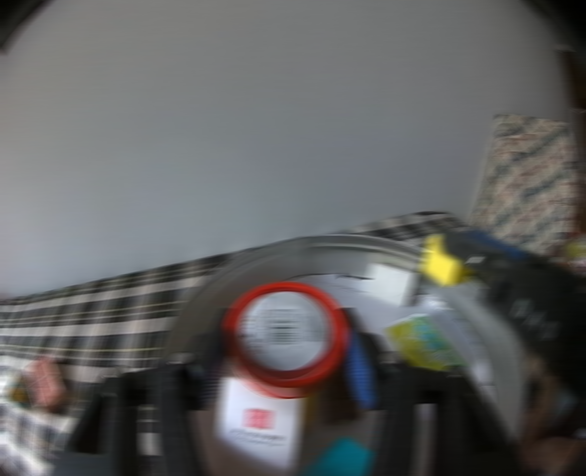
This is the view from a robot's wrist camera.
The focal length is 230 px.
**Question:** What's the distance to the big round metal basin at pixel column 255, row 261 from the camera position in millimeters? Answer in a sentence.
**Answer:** Relative to the camera, the big round metal basin at pixel column 255, row 261 sits at a depth of 225 millimetres.

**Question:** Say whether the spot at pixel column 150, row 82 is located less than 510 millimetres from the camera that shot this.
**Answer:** Yes

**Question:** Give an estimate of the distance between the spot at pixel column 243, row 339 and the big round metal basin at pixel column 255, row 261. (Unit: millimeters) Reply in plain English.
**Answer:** Straight-line distance, the spot at pixel column 243, row 339 to the big round metal basin at pixel column 255, row 261: 136 millimetres.

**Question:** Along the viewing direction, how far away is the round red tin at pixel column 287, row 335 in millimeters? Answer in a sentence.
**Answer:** The round red tin at pixel column 287, row 335 has a depth from the camera of 93 millimetres.

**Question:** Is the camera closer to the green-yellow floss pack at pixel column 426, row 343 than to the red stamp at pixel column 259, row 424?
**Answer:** No

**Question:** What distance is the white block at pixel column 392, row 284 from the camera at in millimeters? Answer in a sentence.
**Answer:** From where the picture was taken, the white block at pixel column 392, row 284 is about 218 millimetres away.

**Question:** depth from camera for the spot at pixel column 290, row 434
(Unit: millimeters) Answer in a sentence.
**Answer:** The spot at pixel column 290, row 434 lies at roughly 81 millimetres from the camera.

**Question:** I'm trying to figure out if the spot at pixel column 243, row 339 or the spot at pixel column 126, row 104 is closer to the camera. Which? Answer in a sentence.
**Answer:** Comparing the spot at pixel column 243, row 339 and the spot at pixel column 126, row 104, the smaller distance from the camera belongs to the spot at pixel column 243, row 339.

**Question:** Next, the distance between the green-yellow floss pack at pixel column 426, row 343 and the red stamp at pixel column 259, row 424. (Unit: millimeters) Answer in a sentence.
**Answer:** Between the green-yellow floss pack at pixel column 426, row 343 and the red stamp at pixel column 259, row 424, the distance is 142 millimetres.

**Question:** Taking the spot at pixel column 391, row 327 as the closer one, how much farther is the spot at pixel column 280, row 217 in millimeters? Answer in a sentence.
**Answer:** Seen from the camera, the spot at pixel column 280, row 217 lies further off than the spot at pixel column 391, row 327 by about 177 millimetres.

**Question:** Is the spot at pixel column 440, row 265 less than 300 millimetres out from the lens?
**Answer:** Yes

